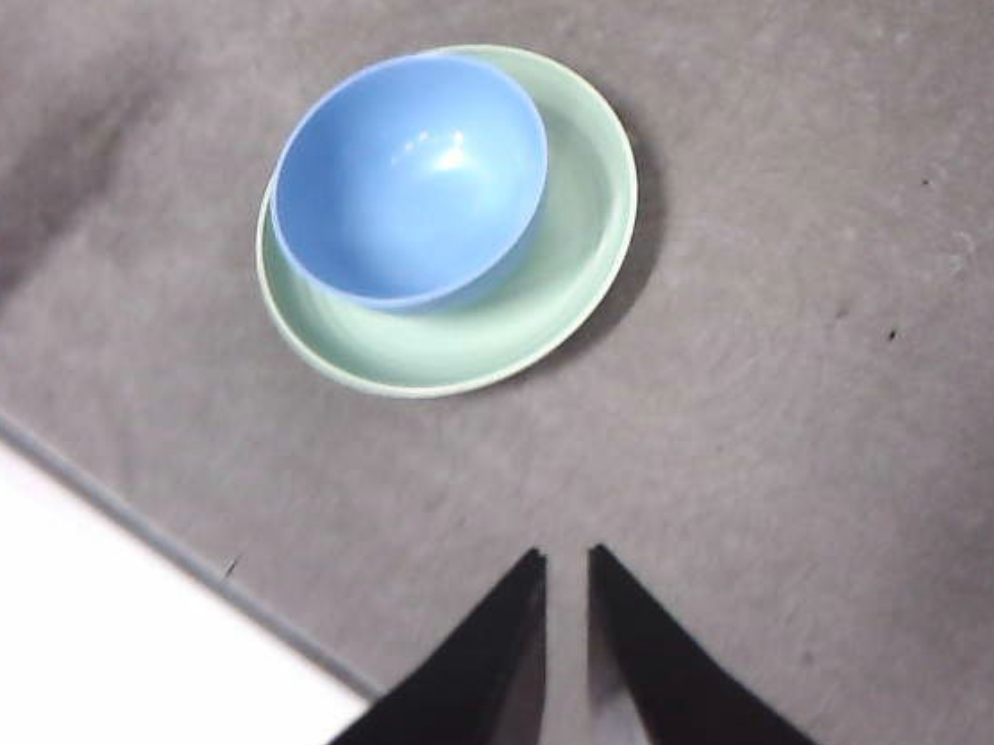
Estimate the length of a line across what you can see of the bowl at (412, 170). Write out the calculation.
Physical size ≈ 13.0 cm
Edges: (350, 297), (469, 59)
Size in pixels = √((469 - 350)² + (297 - 59)²) = 266 px
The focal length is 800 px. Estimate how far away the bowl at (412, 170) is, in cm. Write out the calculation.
Distance = focal length × physical size / size in pixels = 800 × 13.0 / 266 = 39.1 cm
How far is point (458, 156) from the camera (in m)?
0.430
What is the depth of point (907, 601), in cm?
33.8
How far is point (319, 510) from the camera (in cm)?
39.6
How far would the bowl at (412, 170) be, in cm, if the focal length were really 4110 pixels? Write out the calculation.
Distance = focal length × physical size / size in pixels = 4110 × 13.0 / 266 = 200.9 cm
